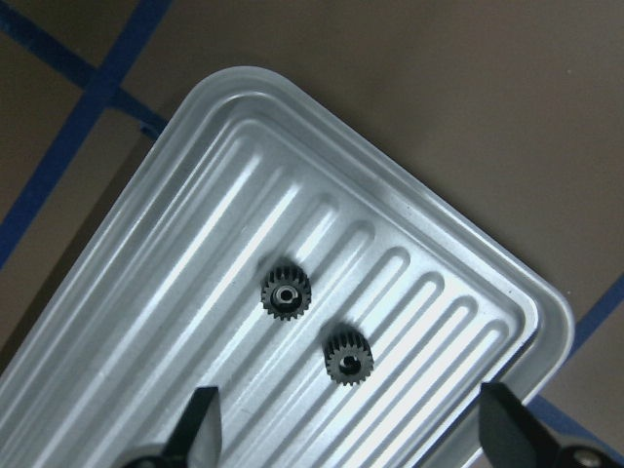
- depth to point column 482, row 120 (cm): 18.9
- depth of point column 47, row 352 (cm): 19.5
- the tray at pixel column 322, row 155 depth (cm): 18.7
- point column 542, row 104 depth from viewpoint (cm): 18.9
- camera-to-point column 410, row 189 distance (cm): 19.1
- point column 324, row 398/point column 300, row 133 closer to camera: point column 300, row 133
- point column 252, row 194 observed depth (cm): 19.0
